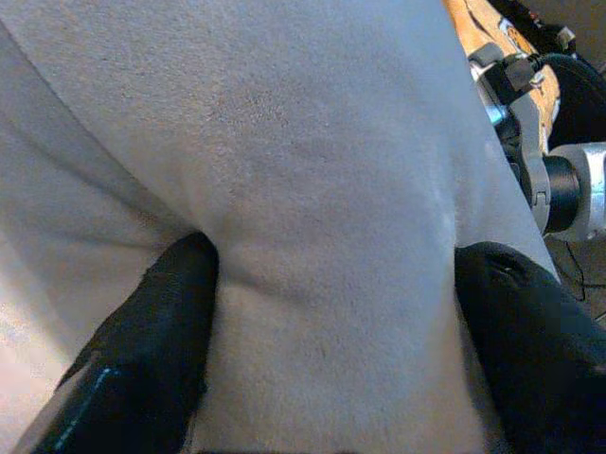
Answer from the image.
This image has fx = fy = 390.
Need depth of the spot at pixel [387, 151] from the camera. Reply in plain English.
It's 0.08 m away.
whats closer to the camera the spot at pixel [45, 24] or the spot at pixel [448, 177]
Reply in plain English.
the spot at pixel [45, 24]
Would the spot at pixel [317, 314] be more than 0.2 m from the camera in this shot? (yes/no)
no
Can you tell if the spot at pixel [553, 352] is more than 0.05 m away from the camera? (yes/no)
yes
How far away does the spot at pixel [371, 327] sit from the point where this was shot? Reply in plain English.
0.07 m, roughly.
